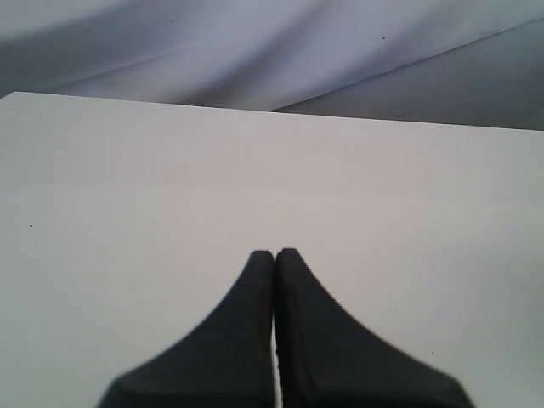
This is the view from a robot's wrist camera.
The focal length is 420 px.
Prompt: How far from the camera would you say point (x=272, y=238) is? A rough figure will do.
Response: Close to 419 mm.

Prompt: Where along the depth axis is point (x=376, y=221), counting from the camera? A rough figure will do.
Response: It's about 451 mm away.

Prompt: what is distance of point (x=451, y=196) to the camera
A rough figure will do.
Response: The depth is 500 mm.

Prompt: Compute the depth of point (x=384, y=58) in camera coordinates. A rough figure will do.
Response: Depth: 883 mm.

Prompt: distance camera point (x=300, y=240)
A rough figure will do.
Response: 418 mm, roughly.

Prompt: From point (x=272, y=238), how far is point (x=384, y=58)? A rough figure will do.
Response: Looks like 611 mm.

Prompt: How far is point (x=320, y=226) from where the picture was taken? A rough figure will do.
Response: About 440 mm.

